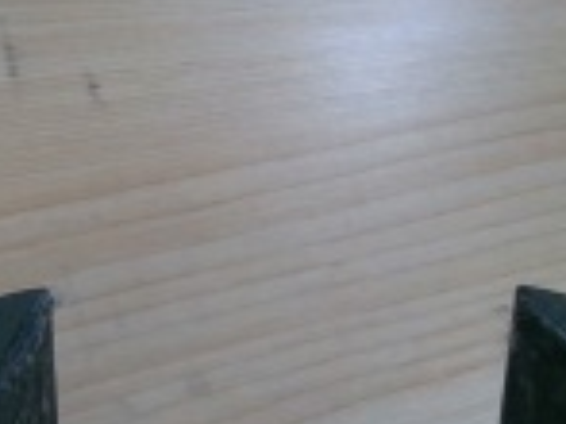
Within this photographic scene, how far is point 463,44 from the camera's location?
11.00 inches

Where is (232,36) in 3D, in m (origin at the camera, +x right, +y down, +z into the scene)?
(-0.016, -0.053, 0.264)

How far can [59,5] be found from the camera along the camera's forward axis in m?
0.263

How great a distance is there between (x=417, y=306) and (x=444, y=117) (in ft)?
0.237

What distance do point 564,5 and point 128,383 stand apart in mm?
209

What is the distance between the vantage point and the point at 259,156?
0.230m

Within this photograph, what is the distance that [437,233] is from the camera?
22.0cm

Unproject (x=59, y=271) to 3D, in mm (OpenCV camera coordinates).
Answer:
(-53, 14, 193)

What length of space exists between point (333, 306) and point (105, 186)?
0.216ft

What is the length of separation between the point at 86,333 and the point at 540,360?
113 mm

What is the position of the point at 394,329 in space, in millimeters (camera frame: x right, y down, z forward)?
(25, 28, 196)

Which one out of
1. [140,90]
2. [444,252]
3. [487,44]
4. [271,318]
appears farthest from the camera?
[487,44]

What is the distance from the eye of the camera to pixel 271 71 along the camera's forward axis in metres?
0.255

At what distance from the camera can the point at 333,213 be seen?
21.9 cm

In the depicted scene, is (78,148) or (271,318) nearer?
(271,318)

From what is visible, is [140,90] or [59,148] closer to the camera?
[59,148]

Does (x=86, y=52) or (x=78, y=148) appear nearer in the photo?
(x=78, y=148)

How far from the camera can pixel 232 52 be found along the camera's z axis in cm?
25.9

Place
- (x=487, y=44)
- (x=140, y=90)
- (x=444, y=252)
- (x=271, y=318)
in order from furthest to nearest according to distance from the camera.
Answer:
(x=487, y=44) > (x=140, y=90) > (x=444, y=252) > (x=271, y=318)

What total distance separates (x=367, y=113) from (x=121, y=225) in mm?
83

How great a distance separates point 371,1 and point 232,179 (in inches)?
3.88

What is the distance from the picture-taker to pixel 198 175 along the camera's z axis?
222 millimetres

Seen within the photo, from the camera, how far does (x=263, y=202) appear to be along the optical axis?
0.715ft
